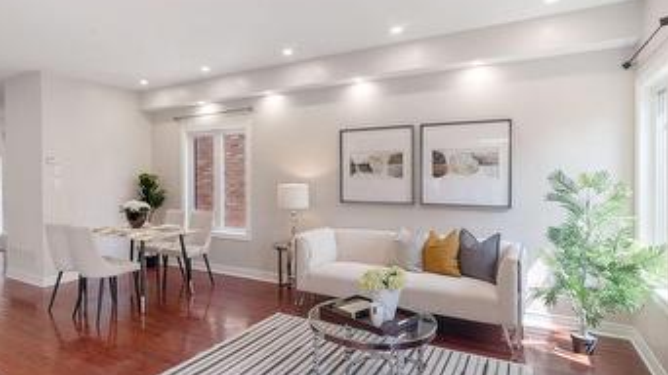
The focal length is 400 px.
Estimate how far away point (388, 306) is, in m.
2.69
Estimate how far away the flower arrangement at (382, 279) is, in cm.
267.4
